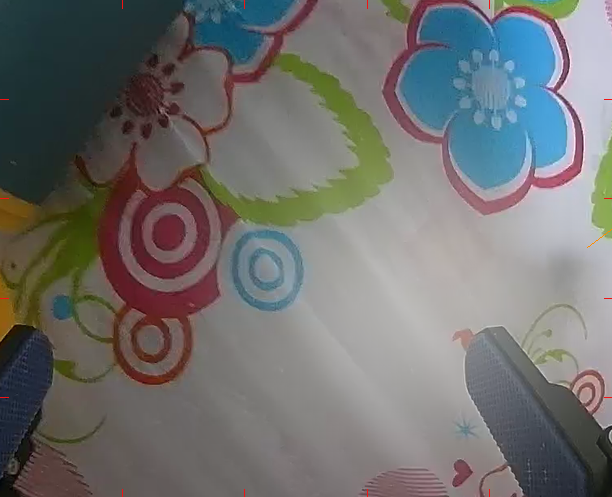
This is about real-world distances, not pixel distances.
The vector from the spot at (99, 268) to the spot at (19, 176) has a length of 4.7 cm.
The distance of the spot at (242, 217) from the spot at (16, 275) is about 9.2 cm.
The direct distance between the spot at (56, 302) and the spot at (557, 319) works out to 18.3 cm.
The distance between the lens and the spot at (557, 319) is 16.4 cm.
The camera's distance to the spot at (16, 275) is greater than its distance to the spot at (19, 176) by 3.5 cm.
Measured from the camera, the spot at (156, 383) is 16.6 cm away.
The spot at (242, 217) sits 16.9 cm from the camera.
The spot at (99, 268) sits 16.9 cm from the camera.
